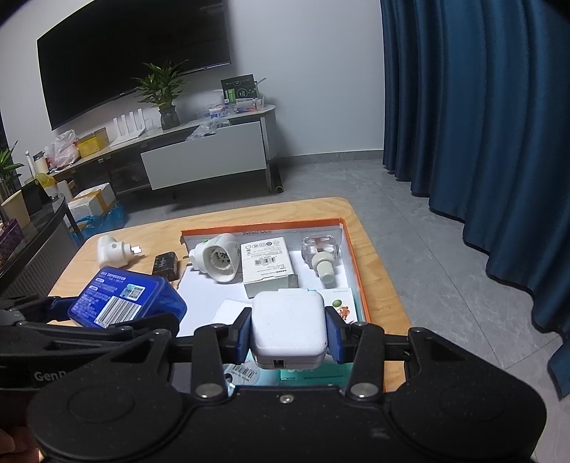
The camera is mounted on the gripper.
The distance from the white charger at pixel [289, 326] to the orange-rimmed tray at pixel [351, 256] is 17cm.
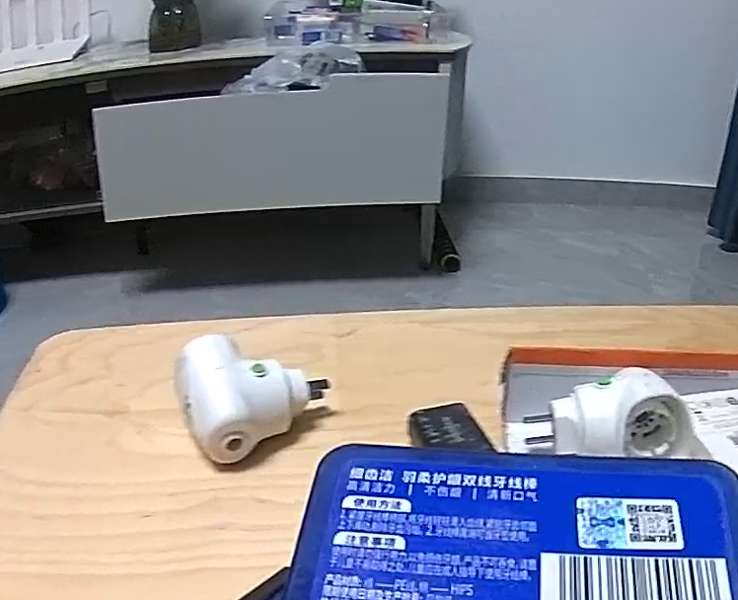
The distance from the glossy translucent blue plastic box at pixel [527, 594] to pixel [112, 281] is 138cm.
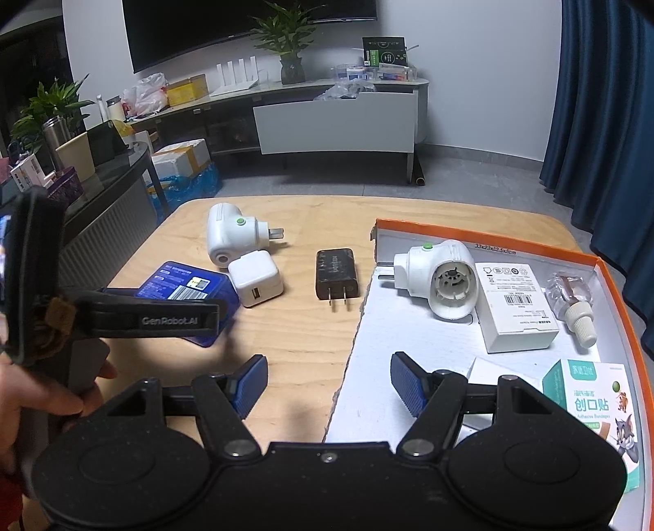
The distance from the orange-rimmed tray at pixel [482, 239] to the white carton at pixel [515, 306] is 7cm.
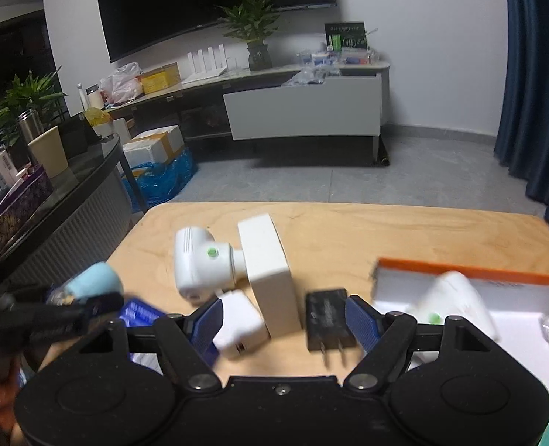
The distance from pixel [148, 261] to the orange-rimmed tray at pixel [477, 272] is 31cm.
